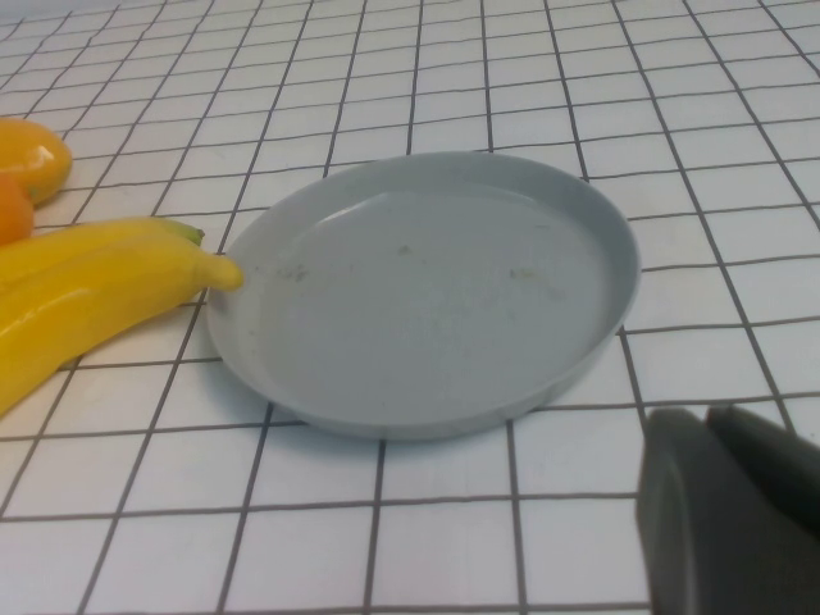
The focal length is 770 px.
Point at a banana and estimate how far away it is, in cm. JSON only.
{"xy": [58, 313], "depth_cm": 33.9}
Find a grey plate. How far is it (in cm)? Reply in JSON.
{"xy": [431, 294], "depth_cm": 35.5}
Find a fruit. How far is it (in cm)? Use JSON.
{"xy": [35, 156], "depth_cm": 45.6}
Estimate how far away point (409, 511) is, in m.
0.275
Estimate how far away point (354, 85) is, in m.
0.547
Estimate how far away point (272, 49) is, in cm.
61.8
